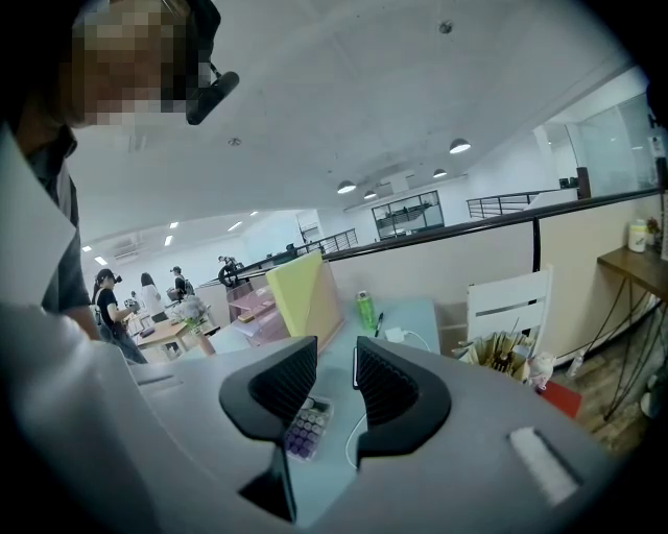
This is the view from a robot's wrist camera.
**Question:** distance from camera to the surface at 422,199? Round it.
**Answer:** ~20 ft

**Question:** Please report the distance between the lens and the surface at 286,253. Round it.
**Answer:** ~14 ft

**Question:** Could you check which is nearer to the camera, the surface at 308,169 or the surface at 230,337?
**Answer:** the surface at 230,337

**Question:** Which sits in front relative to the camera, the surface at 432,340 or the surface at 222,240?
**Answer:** the surface at 432,340

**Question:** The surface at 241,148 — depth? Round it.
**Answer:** ~9 ft

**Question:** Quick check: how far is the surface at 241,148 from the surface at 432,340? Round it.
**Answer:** ~14 ft

